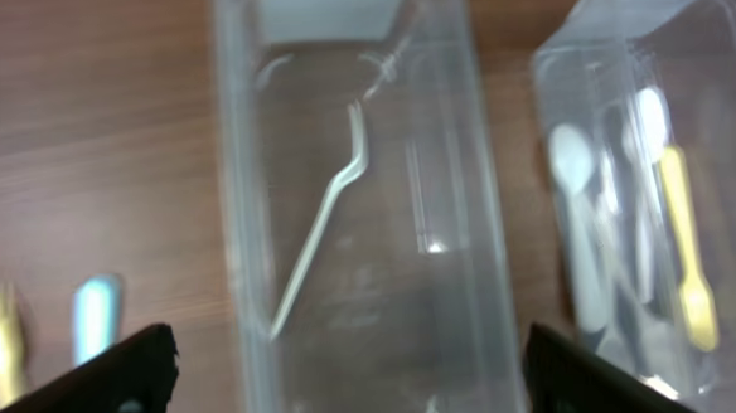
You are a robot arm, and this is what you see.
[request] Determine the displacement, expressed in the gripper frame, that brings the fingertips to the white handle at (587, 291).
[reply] 7.0 inches right, 5.0 inches down, 6.9 inches forward
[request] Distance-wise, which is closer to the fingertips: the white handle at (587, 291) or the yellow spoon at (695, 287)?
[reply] the white handle
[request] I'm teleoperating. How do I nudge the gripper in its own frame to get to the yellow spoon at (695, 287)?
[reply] 10.4 inches right, 5.0 inches down, 7.1 inches forward
